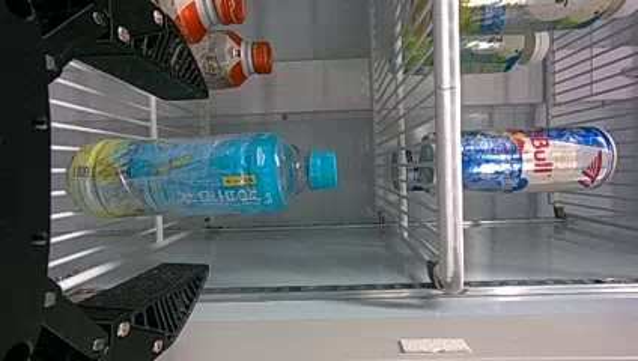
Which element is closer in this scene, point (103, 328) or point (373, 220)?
point (103, 328)

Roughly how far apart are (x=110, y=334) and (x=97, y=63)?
0.331ft

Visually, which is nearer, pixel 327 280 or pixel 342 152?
pixel 327 280

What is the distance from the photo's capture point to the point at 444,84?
0.203 m

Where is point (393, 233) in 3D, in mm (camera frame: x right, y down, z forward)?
(96, 76, 451)

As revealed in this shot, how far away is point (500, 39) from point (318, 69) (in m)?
0.272

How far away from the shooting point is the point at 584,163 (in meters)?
0.244

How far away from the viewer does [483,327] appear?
0.191 meters

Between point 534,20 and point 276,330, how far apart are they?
30.7 cm

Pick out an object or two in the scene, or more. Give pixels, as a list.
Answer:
- blue-capped bottle (218, 175)

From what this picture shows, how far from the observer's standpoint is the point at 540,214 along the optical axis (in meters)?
0.540

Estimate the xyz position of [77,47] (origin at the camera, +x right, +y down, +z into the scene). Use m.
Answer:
(-0.079, -0.042, 0.104)

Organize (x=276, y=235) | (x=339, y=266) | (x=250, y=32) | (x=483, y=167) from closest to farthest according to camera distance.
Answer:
(x=483, y=167), (x=339, y=266), (x=276, y=235), (x=250, y=32)

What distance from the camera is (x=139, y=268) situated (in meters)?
0.322

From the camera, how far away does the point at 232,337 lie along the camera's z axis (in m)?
0.192

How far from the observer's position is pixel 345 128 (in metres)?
0.543

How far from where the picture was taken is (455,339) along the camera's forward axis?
0.571ft

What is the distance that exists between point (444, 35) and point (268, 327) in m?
0.213
